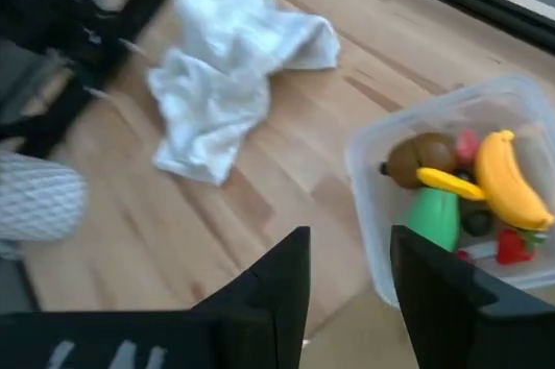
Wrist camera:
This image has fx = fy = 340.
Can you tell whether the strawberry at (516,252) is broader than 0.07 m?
No.
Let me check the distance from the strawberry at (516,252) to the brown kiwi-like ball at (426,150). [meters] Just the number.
0.120
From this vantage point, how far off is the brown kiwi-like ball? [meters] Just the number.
0.318
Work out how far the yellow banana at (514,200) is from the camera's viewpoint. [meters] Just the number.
0.293
